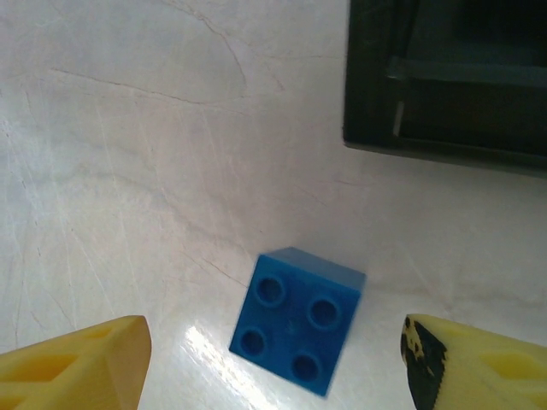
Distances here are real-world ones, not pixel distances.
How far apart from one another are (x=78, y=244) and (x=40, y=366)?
0.374 ft

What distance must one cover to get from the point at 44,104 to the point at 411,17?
0.190 metres

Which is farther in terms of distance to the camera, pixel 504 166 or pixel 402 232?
pixel 402 232

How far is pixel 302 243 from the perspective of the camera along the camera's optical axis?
135 mm

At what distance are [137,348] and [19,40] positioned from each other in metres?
0.203

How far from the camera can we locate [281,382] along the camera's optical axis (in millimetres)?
135

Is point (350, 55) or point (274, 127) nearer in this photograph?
point (350, 55)

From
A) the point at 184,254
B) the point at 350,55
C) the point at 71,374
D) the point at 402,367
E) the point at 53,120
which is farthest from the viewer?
the point at 53,120

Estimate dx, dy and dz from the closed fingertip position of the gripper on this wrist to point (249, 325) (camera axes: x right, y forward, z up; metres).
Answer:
(-0.007, 0.004, 0.001)

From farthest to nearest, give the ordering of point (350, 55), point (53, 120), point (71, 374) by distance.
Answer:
1. point (53, 120)
2. point (350, 55)
3. point (71, 374)

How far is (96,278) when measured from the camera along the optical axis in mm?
167

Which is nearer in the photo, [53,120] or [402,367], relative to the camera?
[402,367]

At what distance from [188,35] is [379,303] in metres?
0.144

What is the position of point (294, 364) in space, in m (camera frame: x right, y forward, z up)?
(0.007, 0.092, -0.044)

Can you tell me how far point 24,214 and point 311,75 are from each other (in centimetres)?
17.1

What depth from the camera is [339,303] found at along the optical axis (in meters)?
0.090

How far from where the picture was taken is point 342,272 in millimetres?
114

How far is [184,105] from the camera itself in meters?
0.156

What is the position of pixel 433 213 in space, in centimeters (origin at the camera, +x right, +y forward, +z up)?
(5.9, 12.1, -0.3)

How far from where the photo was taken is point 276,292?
96mm

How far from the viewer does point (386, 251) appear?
12.5 centimetres

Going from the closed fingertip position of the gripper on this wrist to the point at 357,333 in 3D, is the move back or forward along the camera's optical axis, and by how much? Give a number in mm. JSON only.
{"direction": "forward", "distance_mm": 34}

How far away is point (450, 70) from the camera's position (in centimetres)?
8.0

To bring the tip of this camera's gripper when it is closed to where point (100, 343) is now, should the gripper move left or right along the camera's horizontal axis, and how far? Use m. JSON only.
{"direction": "left", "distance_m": 0.039}

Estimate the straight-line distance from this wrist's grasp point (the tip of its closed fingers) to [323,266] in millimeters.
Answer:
31

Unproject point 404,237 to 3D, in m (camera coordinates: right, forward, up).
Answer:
(0.050, 0.123, -0.012)

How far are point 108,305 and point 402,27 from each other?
0.166 m
